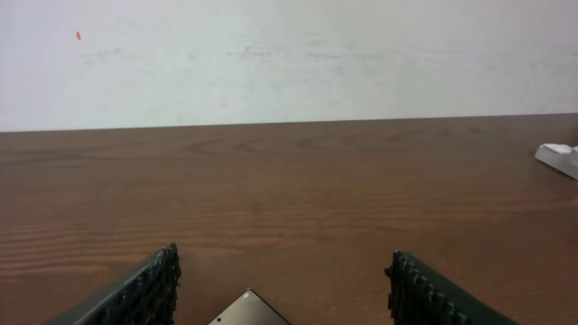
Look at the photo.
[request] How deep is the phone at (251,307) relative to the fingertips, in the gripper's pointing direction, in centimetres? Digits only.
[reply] 10.2
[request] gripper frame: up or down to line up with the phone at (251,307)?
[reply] down
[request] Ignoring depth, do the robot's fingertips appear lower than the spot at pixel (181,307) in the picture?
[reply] no
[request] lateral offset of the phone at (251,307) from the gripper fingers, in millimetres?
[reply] left by 34
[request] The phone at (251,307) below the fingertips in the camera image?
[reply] yes
